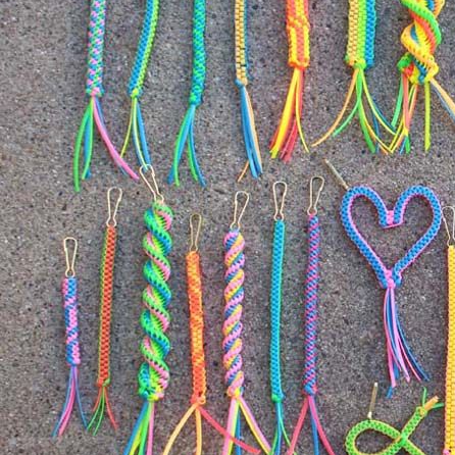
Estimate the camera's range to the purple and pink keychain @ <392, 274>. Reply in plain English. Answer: Roughly 29.7 inches from the viewpoint.
